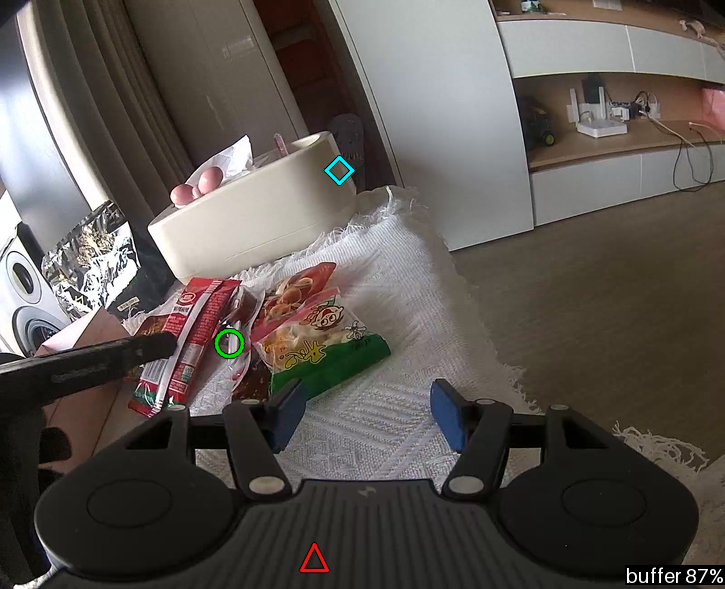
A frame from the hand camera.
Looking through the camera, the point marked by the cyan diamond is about thirty-two centimetres away.
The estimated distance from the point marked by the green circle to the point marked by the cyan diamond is twenty centimetres.
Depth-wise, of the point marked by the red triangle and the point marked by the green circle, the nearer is the point marked by the red triangle.
